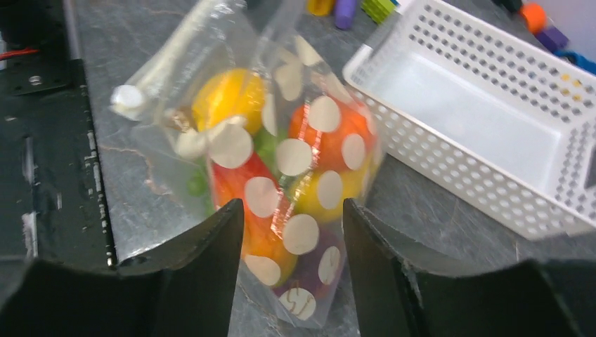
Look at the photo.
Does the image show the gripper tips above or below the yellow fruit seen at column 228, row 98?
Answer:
below
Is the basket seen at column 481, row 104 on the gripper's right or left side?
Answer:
right
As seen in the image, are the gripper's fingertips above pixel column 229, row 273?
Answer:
yes
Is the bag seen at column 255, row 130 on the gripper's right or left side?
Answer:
left
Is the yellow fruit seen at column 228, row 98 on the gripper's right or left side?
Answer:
left
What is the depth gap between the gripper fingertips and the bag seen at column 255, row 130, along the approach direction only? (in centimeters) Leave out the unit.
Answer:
7.9
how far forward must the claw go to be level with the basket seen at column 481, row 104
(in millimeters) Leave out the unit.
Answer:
264
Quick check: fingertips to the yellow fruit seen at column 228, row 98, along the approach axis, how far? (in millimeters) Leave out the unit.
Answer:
99
